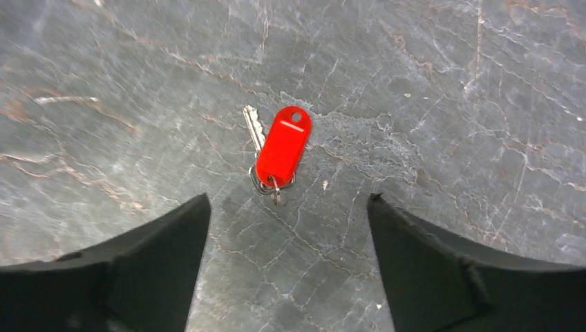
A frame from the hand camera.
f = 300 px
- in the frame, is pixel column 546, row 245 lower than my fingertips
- Yes.
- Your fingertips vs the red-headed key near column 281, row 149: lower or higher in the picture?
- In the picture, the fingertips appear lower than the red-headed key near column 281, row 149.
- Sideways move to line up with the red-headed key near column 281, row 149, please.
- The lateral shift required before the jaws line up with the red-headed key near column 281, row 149 is 4 mm left.
